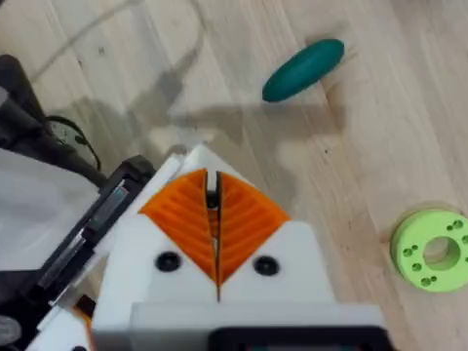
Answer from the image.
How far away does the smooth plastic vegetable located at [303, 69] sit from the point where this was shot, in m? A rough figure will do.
Roughly 0.34 meters.
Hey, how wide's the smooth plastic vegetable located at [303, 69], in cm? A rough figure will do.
Approximately 3 centimeters.
